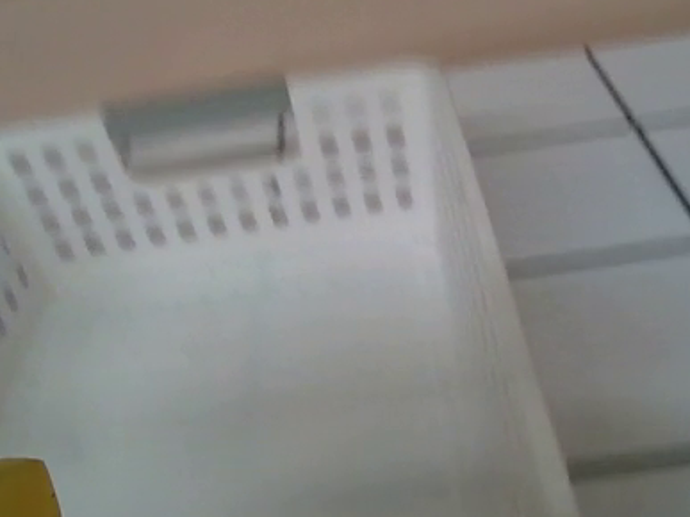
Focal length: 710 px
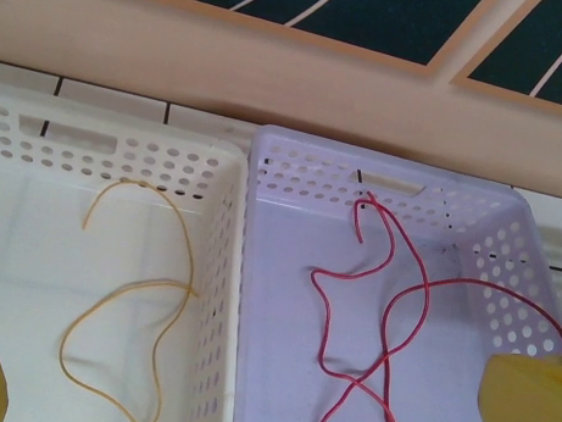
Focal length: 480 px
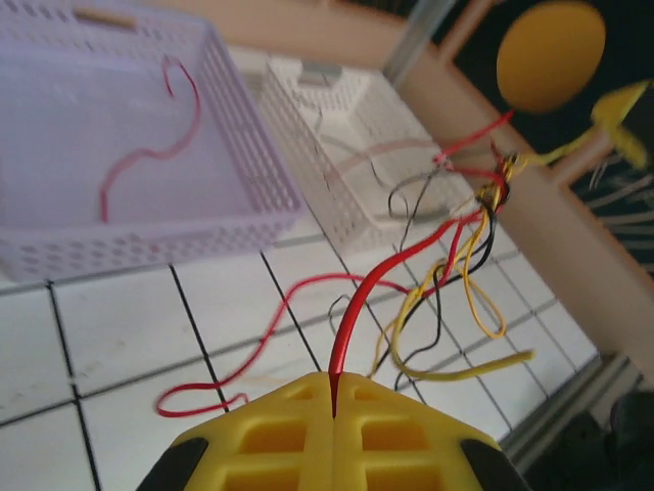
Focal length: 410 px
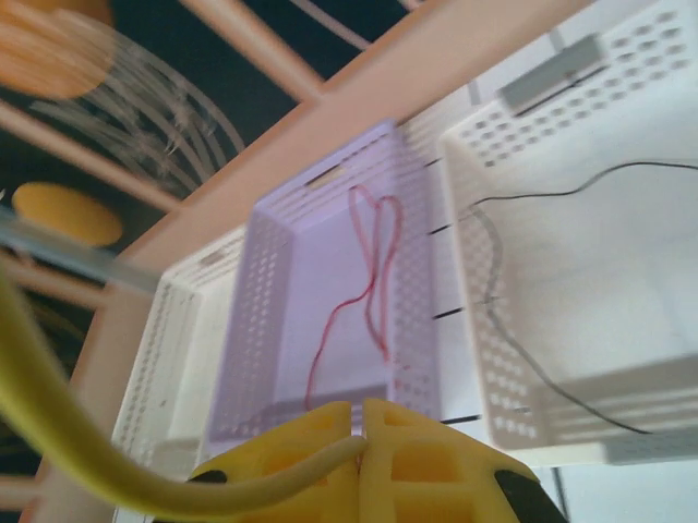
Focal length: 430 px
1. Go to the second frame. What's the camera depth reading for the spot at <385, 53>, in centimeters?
About 41.9 cm.
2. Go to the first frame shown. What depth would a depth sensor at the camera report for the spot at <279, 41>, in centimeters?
About 45.7 cm.
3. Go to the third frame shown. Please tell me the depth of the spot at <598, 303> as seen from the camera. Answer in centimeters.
About 69.6 cm.
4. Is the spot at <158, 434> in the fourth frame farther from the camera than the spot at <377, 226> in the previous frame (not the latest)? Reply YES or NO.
YES.
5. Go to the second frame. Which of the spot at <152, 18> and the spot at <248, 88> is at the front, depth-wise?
The spot at <152, 18>.
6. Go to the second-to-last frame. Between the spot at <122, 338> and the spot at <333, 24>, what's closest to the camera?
The spot at <122, 338>.
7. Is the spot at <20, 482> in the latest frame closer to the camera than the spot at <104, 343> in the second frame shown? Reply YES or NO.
NO.
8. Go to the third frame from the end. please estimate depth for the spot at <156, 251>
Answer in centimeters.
About 36.9 cm.
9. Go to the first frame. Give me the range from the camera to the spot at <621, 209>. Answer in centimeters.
About 32.3 cm.
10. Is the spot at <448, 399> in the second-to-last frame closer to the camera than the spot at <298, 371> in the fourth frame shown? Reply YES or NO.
YES.
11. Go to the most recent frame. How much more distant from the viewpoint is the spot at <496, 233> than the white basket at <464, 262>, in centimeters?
About 6.9 cm.
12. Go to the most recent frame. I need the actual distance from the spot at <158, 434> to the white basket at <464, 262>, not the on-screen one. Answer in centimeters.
About 58.1 cm.
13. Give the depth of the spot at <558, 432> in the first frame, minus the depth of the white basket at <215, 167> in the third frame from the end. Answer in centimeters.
-10.8 cm.
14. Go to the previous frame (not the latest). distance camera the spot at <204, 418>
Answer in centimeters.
About 32.4 cm.
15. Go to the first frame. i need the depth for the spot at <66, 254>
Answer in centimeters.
About 33.5 cm.
